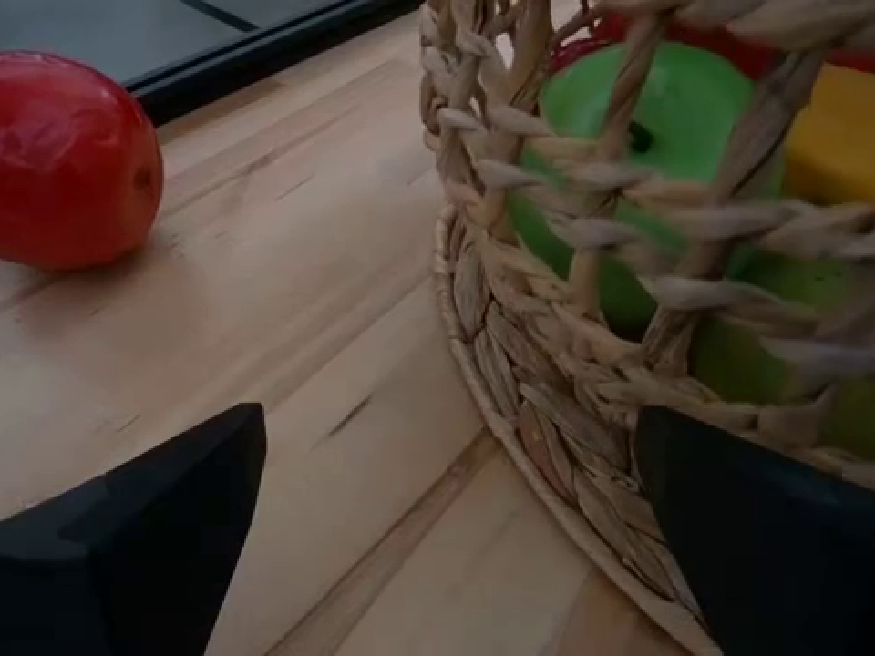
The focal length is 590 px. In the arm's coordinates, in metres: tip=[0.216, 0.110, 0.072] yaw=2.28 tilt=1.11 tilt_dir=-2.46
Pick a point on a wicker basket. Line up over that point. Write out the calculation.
Wicker basket: at (556, 403)
Spot straight below the gripper: (431, 587)
Gap right in the picture ≈ 0.043 m
Gap up in the picture ≈ 0.059 m
Picture right, in the arm's axes = (cos(yaw), sin(yaw)) = (cos(2.28), sin(2.28)) = (-0.651, 0.759)
Picture up, in the arm's axes = (-sin(yaw), cos(yaw)) = (-0.759, -0.651)
Move = gap right × picture right + gap up × picture up = 0.043 × (-0.651, 0.759) + 0.059 × (-0.759, -0.651) = (-0.073, -0.006) m
Goal = tip + move = (0.216, 0.110) + (-0.073, -0.006) = (0.143, 0.104) m
Length of the move = √((-0.073)² + (-0.006)²) = 0.073 m
Lined up before the move (within 0.02 m)? 0.073 ≥ 0.02, so no
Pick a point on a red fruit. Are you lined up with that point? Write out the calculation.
Red fruit: at (33, 139)
Spot straight below the gripper: (431, 587)
Gap right in the picture ≈ -0.134 m
Gap up in the picture ≈ 0.117 m
Picture right, in the arm's axes = (cos(yaw), sin(yaw)) = (cos(2.28), sin(2.28)) = (-0.651, 0.759)
Picture up, in the arm's axes = (-sin(yaw), cos(yaw)) = (-0.759, -0.651)
Move = gap right × picture right + gap up × picture up = -0.134 × (-0.651, 0.759) + 0.117 × (-0.759, -0.651) = (-0.002, -0.178) m
Goal = tip + move = (0.216, 0.110) + (-0.002, -0.178) = (0.214, -0.068) m
Length of the move = √((-0.002)² + (-0.178)²) = 0.178 m
Lined up (within 0.02 m)? 0.178 ≥ 0.02, so no
